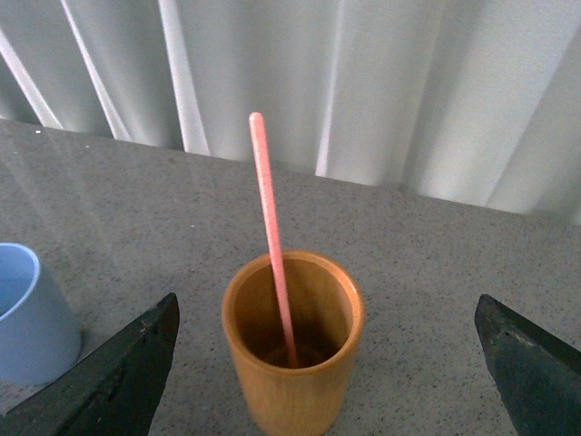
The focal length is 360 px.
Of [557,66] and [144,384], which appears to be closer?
[144,384]

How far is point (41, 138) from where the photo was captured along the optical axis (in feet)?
1.863

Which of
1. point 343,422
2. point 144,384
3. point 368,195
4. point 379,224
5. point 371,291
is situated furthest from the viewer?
point 368,195

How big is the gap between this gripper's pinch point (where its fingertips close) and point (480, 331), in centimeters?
4.4

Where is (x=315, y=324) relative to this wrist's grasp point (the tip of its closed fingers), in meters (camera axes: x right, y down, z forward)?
(0.011, 0.056, 0.178)

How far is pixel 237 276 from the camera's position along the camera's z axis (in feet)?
0.720

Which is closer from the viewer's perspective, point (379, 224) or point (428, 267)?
point (428, 267)

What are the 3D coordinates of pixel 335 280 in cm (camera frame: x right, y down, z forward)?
(2.7, 3.5, 22.3)

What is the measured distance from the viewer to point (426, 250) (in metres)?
0.408

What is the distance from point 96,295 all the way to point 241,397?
183mm

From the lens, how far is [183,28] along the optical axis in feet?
1.283

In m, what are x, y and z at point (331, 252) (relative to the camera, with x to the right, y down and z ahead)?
(0.045, 0.034, 0.404)

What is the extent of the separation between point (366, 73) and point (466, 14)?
0.341 ft

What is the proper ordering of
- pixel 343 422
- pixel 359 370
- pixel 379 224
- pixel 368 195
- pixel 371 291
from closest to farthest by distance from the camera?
1. pixel 343 422
2. pixel 359 370
3. pixel 371 291
4. pixel 379 224
5. pixel 368 195

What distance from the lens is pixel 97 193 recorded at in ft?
1.557

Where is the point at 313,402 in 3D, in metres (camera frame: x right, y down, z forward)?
(0.013, 0.103, 0.206)

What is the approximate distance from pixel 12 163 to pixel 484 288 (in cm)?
64.3

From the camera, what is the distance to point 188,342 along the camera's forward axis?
1.071 feet

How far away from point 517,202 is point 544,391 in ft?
1.450

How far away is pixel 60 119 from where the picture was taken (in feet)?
1.873

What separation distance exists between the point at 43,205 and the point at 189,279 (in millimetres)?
241

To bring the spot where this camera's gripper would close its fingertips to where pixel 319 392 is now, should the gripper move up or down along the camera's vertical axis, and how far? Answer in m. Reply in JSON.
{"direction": "down", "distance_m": 0.071}

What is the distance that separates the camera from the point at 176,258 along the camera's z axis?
0.397 meters

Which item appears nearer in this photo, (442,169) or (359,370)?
(359,370)

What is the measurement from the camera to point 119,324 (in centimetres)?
34.0

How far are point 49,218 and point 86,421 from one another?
46.4cm

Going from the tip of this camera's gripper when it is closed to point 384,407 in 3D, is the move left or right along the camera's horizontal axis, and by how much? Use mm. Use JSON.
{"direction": "right", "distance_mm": 67}
